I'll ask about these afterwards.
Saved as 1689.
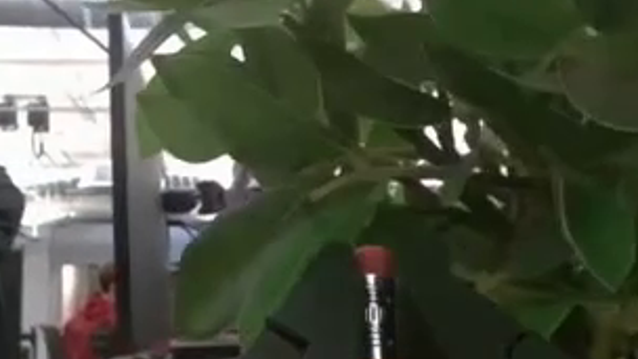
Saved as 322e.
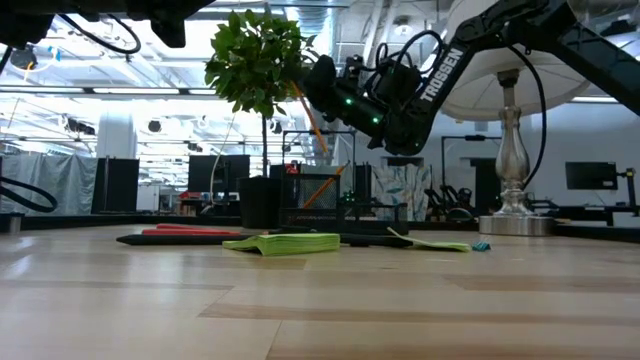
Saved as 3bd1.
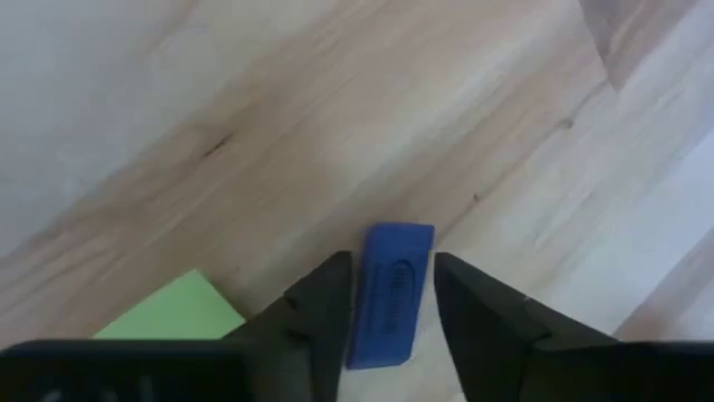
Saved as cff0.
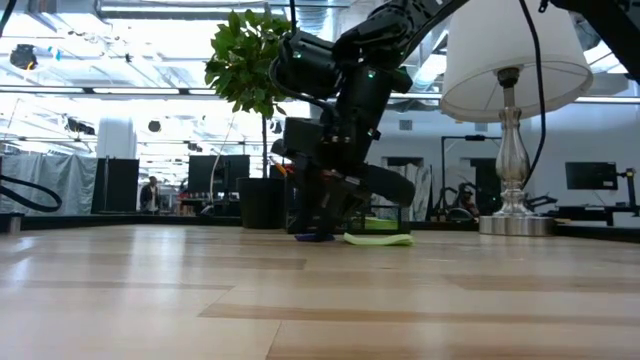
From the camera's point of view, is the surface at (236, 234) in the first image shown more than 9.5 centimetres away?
Yep.
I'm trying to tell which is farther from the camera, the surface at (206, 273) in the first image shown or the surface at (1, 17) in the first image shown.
From the camera's viewpoint, the farther of the surface at (206, 273) in the first image shown and the surface at (1, 17) in the first image shown is the surface at (1, 17) in the first image shown.
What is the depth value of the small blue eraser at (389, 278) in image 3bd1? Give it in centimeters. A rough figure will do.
By my estimate, the small blue eraser at (389, 278) in image 3bd1 is 10 centimetres from the camera.
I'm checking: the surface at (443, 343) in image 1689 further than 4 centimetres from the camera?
Yep.
